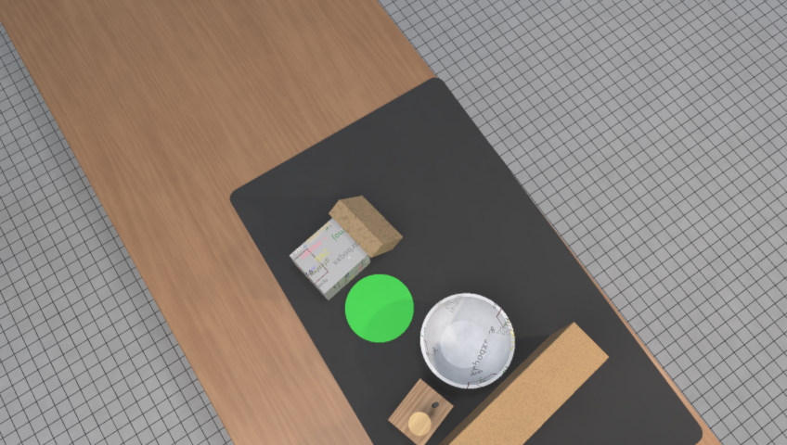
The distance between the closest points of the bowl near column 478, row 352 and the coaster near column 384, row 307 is 1.4 inches.
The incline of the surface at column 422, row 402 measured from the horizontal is 0 degrees.
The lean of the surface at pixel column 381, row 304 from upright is 90 degrees.
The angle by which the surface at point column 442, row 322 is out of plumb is 34 degrees.
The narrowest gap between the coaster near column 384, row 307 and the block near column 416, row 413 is 2.7 inches.
